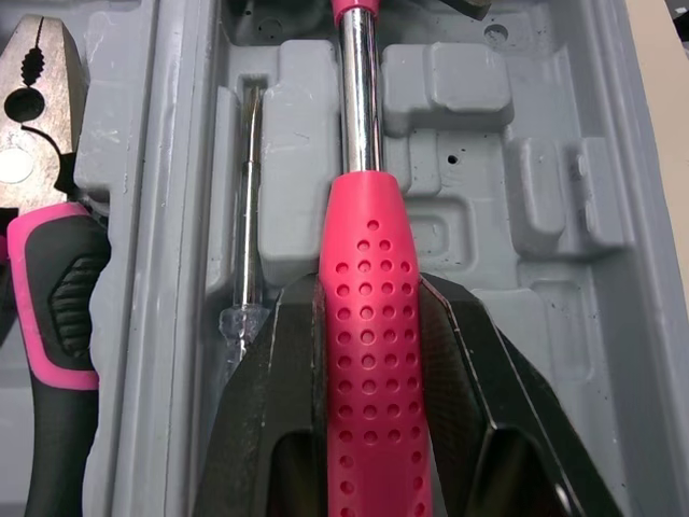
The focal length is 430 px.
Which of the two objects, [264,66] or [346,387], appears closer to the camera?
[346,387]

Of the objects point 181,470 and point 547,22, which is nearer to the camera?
point 181,470

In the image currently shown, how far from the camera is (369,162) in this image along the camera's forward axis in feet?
0.33

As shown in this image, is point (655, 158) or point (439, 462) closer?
point (439, 462)

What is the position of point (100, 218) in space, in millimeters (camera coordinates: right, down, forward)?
(-63, -11, 107)

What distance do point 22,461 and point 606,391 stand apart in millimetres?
144

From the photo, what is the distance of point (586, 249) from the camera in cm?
10.7

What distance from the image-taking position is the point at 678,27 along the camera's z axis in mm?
130

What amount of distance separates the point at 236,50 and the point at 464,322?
96 mm

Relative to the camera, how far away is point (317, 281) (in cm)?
9.1

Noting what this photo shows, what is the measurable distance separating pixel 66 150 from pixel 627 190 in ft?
0.47

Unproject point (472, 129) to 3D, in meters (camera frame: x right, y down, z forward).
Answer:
(0.035, -0.036, 0.113)

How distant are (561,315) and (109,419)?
0.11 m

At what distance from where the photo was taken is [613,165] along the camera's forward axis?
0.359 ft

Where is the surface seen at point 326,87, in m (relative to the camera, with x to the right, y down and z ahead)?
(-0.005, -0.046, 0.111)

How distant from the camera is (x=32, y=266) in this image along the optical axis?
0.315 feet

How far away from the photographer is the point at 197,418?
94 mm

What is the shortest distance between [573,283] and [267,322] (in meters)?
0.08

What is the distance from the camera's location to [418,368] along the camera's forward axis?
0.284 ft

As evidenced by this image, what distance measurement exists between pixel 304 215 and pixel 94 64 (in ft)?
0.23

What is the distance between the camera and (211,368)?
0.10 metres
